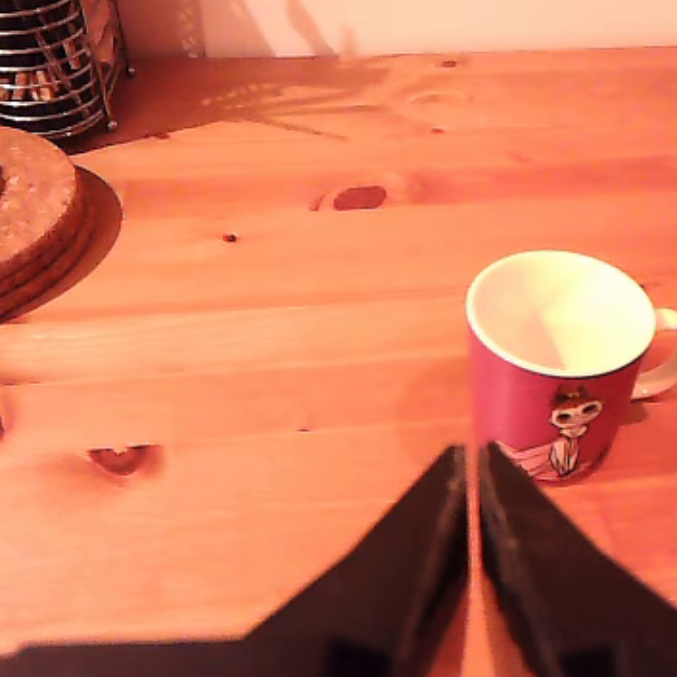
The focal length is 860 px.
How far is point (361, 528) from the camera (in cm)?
38.7
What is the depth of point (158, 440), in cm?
42.1
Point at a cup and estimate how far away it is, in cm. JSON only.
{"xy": [564, 325], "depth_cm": 42.9}
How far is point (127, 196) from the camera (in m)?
0.58
